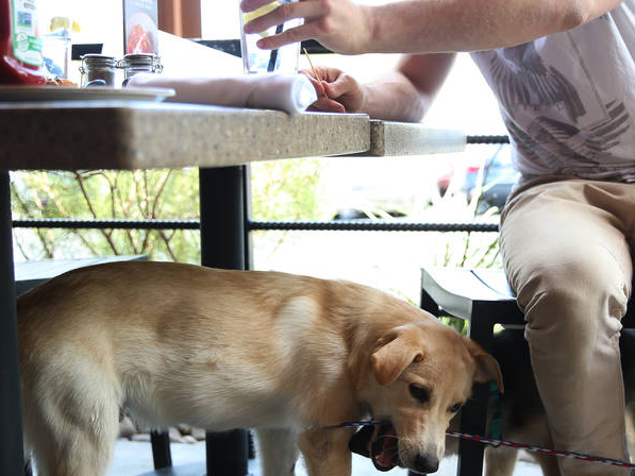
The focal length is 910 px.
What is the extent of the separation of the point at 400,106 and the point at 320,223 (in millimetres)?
693

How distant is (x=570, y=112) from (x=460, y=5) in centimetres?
62

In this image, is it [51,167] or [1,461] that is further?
[1,461]

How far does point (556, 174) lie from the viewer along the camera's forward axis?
1972mm

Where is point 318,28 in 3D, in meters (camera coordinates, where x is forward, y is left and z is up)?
(1.27, 0.00, 0.29)

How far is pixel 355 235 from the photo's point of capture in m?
5.73

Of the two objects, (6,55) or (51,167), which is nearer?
(51,167)

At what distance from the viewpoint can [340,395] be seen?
1658mm

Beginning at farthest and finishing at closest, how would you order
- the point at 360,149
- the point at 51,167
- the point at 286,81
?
the point at 360,149, the point at 286,81, the point at 51,167

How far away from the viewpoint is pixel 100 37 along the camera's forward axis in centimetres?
281

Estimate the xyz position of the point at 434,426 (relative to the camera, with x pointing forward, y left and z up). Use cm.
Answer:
(163, -21, -34)

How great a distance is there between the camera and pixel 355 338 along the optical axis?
1.68m

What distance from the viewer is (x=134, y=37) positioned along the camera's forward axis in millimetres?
1721

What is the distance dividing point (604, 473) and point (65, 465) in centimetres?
95

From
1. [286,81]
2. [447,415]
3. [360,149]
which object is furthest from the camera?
[447,415]

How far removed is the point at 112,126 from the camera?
29.7 inches

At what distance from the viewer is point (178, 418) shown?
165cm

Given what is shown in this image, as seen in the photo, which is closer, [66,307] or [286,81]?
[286,81]

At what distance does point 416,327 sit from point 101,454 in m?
0.58

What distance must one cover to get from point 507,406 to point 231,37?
121 cm

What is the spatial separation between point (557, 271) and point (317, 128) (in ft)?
2.04

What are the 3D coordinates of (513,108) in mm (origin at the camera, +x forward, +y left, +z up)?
(2030, -440, 291)

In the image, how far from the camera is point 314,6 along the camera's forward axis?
1.26 metres
